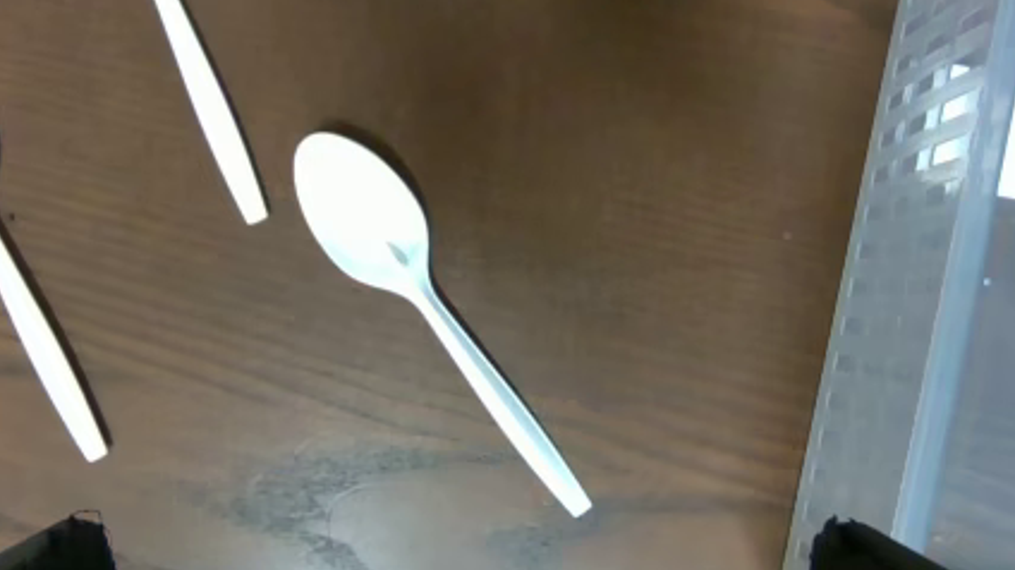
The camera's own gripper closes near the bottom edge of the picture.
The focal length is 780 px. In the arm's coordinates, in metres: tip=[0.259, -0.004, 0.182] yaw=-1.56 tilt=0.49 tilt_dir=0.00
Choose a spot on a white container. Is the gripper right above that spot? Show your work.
White container: pixel (1013, 408)
Where the gripper would land: (448, 398)
Offset right in the image ≈ 0.207 m
Offset up in the image ≈ -0.001 m
Image right, in the arm's axes = (cos(yaw), sin(yaw)) = (cos(-1.56), sin(-1.56)) = (0.011, -1.000)
Image up, in the arm's axes = (-sin(yaw), cos(yaw)) = (1.000, 0.011)
Move = offset right * image right + offset up * image up = 0.207 * (0.011, -1.000) + (-0.001) * (1.000, 0.011) = (0.001, -0.207) m
Goal = tip + move = (0.259, -0.004) + (0.001, -0.207) = (0.260, -0.211) m
Distance to move = sqrt(0.001^2 + (-0.207)^2) = 0.207 m
Lined up (within 0.02 m)? 0.207 >= 0.02, so no
